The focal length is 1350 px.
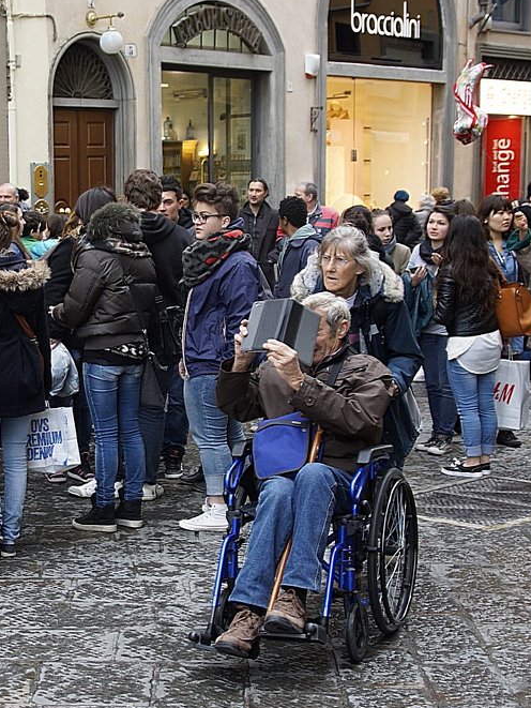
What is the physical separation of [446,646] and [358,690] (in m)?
0.66

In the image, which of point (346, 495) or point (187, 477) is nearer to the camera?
point (346, 495)

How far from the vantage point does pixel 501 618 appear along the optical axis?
19.7ft

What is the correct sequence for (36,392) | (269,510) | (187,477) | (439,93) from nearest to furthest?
(269,510), (36,392), (187,477), (439,93)

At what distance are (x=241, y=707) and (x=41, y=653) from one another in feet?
3.28

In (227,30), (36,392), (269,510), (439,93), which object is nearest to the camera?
(269,510)

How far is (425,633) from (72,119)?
11.1 m

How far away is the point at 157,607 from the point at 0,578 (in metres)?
0.93

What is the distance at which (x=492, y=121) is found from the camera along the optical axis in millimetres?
22108

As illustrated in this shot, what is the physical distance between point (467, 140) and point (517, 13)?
3.09 m

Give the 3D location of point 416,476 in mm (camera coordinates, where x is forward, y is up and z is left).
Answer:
(9121, -825, -1025)

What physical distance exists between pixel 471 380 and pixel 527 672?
3909mm

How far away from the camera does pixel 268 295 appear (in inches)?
303

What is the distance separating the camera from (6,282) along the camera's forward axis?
21.9 feet

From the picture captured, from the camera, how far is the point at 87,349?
24.1 ft

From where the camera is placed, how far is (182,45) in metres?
16.6

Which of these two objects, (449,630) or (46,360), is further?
(46,360)

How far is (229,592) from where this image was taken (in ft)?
17.5

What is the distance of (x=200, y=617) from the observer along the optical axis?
5911 millimetres

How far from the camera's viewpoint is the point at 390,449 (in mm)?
5615

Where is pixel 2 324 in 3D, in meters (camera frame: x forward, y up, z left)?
(6.80, 0.15, 1.32)

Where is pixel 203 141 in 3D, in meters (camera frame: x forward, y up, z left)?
(17.55, 2.74, 0.80)
